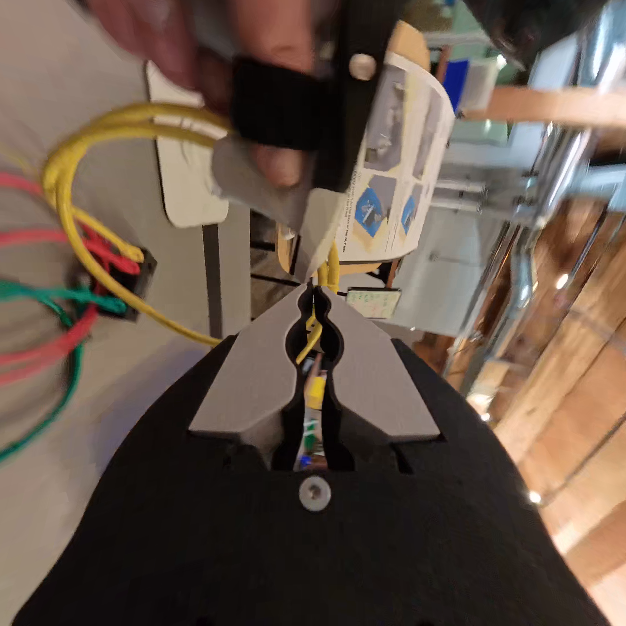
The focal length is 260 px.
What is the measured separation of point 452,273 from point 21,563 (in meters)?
5.02

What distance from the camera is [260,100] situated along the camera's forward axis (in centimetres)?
8.6

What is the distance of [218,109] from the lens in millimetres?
115

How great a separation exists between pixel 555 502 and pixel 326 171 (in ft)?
13.84

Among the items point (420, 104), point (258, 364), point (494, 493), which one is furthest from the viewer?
point (420, 104)

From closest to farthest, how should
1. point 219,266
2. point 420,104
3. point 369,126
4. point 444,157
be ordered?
point 369,126, point 420,104, point 219,266, point 444,157

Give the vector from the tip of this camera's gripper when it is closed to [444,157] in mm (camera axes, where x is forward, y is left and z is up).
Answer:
(3169, -1667, 1946)

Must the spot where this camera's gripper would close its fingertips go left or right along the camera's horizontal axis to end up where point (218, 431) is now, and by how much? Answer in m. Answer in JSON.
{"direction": "left", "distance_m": 0.024}

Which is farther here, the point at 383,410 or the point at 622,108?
the point at 622,108

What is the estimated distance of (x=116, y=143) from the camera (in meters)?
0.28

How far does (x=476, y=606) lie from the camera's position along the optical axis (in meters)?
0.04

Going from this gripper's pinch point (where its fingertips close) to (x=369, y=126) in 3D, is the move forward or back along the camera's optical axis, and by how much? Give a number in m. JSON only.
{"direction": "forward", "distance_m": 0.202}

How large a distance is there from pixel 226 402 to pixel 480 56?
19.249 feet

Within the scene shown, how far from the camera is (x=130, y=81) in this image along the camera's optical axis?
28.4 centimetres

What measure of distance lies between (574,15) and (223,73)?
0.13 m

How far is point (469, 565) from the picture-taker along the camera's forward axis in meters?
0.04

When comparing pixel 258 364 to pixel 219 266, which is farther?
pixel 219 266

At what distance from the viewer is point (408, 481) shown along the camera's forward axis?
52mm

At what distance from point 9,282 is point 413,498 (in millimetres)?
323

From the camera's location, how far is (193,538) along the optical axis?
4.4cm

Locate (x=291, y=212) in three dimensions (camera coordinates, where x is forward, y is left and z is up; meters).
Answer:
(0.116, 0.009, 0.044)

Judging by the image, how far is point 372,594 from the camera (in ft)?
0.13

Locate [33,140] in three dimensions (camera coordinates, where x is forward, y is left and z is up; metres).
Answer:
(0.215, 0.230, 0.141)

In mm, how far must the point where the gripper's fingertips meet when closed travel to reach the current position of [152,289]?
311

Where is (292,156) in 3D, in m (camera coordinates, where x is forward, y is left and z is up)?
(0.098, 0.008, 0.059)

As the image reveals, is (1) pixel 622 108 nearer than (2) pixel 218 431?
No

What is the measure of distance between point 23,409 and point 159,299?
0.18 meters
